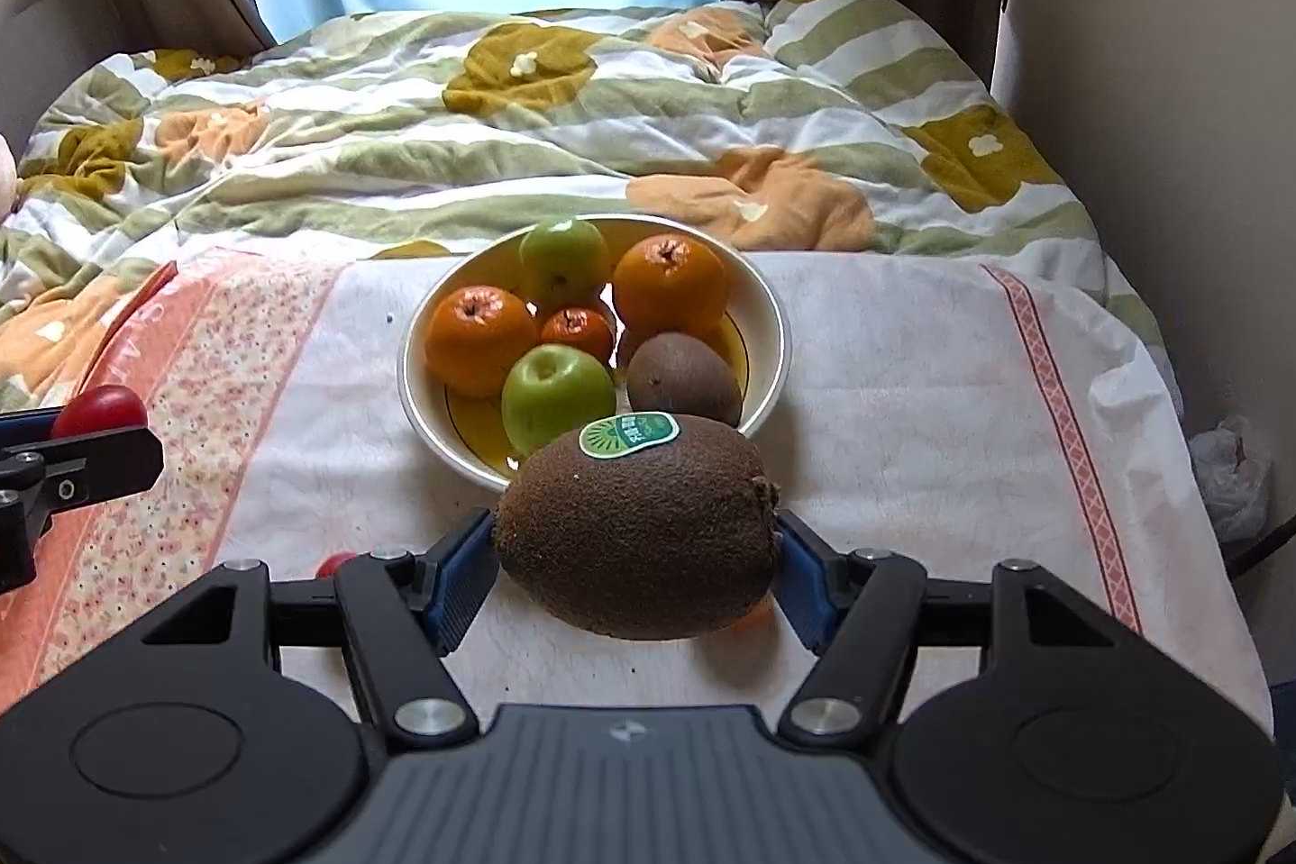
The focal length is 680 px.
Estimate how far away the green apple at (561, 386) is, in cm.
30.1
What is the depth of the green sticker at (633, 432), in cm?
12.8
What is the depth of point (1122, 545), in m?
0.26
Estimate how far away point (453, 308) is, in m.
0.33
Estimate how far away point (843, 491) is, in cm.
30.4
